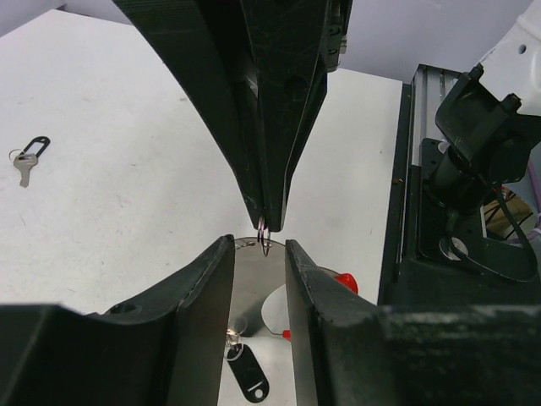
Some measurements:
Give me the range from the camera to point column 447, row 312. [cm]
Approximately 3.4 cm
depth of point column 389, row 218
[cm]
Approximately 38.4 cm
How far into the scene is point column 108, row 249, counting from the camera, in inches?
Approximately 13.3 in
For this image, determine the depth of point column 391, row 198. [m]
Approximately 0.403 m
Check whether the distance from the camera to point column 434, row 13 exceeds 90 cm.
Nope
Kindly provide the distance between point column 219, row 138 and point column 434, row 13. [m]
Approximately 0.556 m
